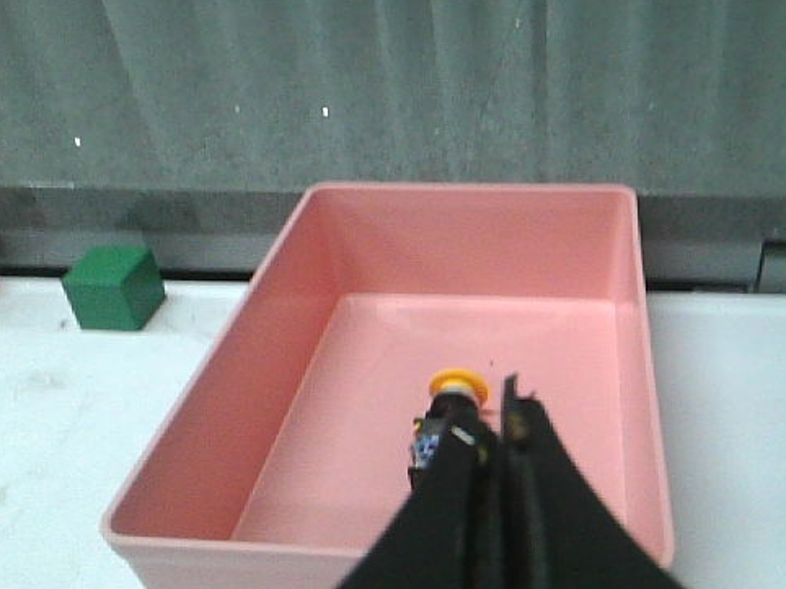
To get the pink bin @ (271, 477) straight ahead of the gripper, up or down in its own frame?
Move down.
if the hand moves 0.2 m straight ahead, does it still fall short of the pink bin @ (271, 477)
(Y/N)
Y
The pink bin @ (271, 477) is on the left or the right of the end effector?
Hmm, left.
